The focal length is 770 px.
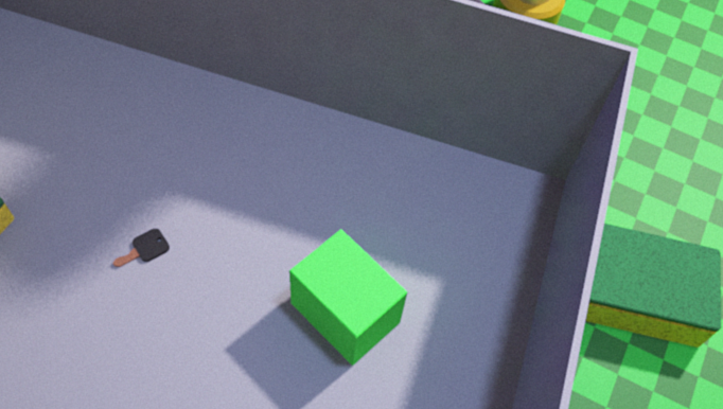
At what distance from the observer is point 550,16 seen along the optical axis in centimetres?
75.2

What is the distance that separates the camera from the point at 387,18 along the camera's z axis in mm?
596

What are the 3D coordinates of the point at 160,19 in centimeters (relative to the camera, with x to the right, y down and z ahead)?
(-17.7, -16.3, 68.8)

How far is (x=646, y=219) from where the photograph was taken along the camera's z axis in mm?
670

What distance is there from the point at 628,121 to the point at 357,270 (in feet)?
1.092

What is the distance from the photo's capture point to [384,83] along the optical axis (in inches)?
25.92

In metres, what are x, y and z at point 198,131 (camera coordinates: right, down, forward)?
(-0.145, -0.065, 0.690)

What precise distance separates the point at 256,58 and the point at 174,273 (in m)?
0.206

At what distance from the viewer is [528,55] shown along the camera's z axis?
57.8cm

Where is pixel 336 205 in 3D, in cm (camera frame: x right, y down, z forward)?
(-2.1, 0.0, 65.8)

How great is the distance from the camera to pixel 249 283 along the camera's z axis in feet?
2.019

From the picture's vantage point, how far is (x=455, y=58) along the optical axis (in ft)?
1.990

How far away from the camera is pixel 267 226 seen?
0.644 m

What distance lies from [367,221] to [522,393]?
0.194 m

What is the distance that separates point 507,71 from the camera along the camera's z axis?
23.58 inches
